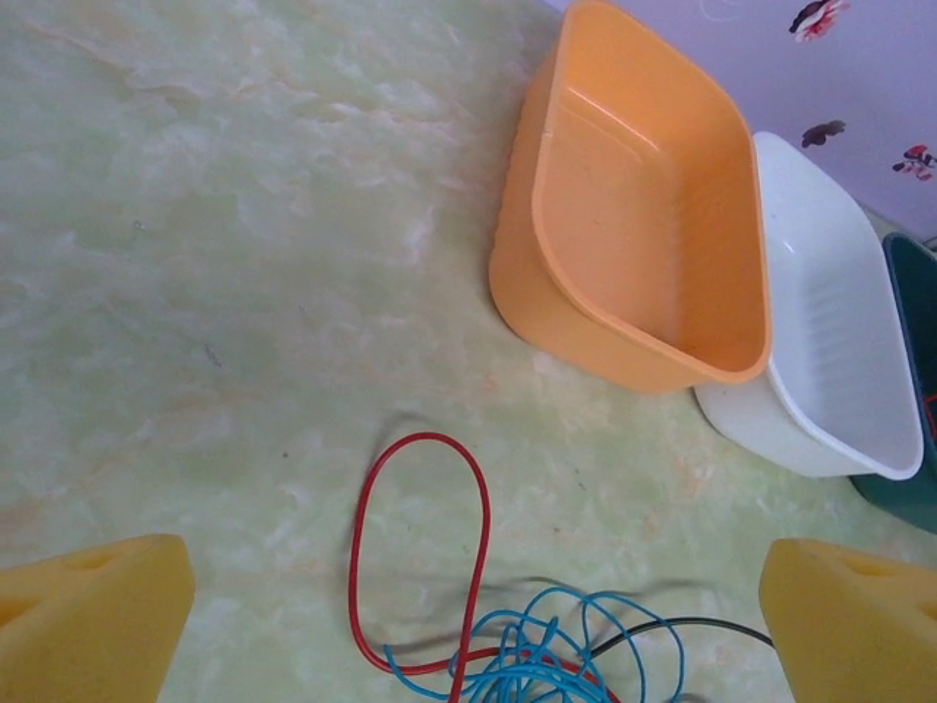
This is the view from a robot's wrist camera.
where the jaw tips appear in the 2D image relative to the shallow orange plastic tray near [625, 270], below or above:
below
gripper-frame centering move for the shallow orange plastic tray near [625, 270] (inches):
right 3.8 / down 2.6
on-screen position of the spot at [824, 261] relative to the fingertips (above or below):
above
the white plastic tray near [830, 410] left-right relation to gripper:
right
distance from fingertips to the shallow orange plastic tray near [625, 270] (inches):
12.3
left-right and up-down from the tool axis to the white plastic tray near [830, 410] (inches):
right 10.5 / down 7.0
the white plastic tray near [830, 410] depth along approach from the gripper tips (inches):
11.5
